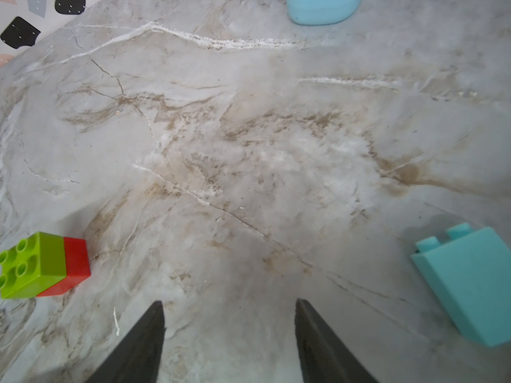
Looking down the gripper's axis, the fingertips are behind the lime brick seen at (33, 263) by 4.5 cm.
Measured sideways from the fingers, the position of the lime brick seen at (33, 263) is 13.3 cm left.
